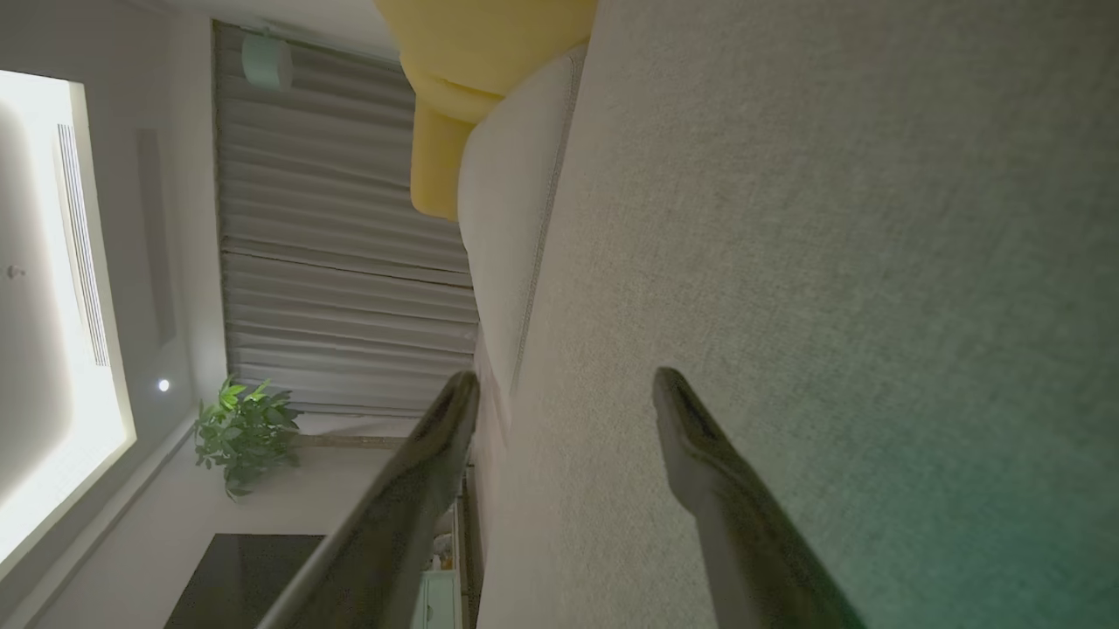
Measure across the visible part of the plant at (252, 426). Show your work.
True size ≈ 68.4 cm
Endpoints: (198, 458), (287, 407)
Apparent size = √((287 - 198)² + (458 - 407)²) = 103 px
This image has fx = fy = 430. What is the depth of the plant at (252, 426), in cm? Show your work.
Distance = focal length · true size / apparent size = 430 · 68.4 / 103 = 285.6 cm
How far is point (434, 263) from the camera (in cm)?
364.2
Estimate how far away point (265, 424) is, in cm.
306.0
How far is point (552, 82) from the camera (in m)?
0.594
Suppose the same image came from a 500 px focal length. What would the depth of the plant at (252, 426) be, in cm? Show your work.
Distance = focal length · true size / apparent size = 500 · 68.4 / 103 = 332.0 cm
